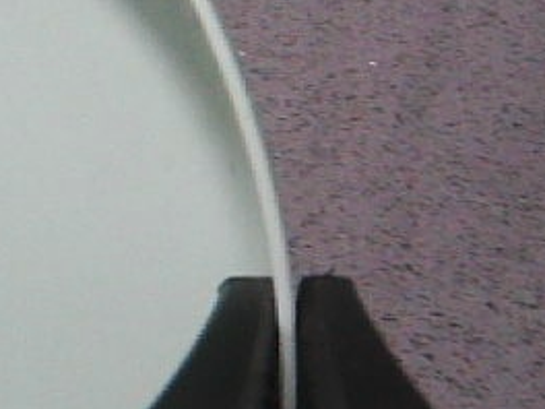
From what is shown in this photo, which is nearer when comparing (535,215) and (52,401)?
(52,401)

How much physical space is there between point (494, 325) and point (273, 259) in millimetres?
264

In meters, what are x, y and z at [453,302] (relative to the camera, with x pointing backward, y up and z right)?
(-0.370, -0.035, 0.065)

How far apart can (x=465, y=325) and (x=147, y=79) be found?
25.0 centimetres

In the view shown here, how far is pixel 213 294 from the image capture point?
136 millimetres

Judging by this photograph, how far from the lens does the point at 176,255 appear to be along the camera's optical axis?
0.138 m

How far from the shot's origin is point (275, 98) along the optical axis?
1.436ft

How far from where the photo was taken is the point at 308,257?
38.0cm

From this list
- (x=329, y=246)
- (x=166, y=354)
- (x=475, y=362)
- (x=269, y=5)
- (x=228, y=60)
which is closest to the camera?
(x=228, y=60)

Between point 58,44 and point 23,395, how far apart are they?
5.0 centimetres

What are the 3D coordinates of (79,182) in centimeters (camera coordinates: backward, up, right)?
(-14.2, 0.3, -2.7)

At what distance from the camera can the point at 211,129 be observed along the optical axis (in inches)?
5.20

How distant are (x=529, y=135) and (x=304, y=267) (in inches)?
4.95

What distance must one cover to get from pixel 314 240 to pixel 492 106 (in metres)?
0.116

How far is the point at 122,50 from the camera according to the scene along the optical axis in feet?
0.448

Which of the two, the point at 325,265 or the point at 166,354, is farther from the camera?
the point at 325,265

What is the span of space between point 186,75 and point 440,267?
261 millimetres

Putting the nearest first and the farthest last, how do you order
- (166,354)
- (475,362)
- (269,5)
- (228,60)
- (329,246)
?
(228,60)
(166,354)
(475,362)
(329,246)
(269,5)

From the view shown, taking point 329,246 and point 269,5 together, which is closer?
point 329,246

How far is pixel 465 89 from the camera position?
0.452 meters

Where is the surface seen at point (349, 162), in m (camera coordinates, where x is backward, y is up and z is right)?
(-0.415, 0.017, 0.031)

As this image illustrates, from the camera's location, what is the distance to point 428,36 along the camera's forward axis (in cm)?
47.7

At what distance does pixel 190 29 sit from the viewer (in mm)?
124
